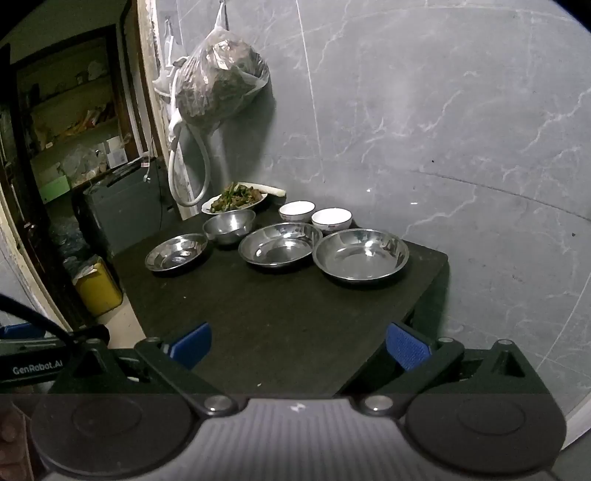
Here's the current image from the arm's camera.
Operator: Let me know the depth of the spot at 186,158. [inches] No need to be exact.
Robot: 38 inches
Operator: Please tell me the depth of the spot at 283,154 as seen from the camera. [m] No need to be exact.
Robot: 0.69 metres
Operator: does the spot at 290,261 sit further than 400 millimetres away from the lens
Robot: yes
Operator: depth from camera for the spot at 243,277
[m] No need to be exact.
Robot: 0.50 metres
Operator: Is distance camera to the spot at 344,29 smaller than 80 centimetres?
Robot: yes
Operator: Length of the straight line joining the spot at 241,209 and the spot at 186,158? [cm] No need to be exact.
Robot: 51 centimetres
